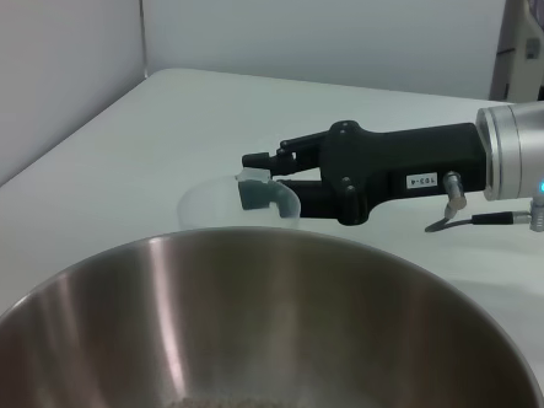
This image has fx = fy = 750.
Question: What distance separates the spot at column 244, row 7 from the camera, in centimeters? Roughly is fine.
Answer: 83 cm.

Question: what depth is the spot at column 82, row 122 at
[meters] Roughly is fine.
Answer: Depth: 0.74 m.

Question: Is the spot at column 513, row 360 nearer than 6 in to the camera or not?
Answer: no

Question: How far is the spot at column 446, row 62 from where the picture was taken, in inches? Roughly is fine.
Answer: 33 in or so.

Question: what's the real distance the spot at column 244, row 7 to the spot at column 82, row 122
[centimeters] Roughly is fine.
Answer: approx 23 cm

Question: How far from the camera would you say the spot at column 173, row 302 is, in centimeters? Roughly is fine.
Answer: Close to 38 cm.

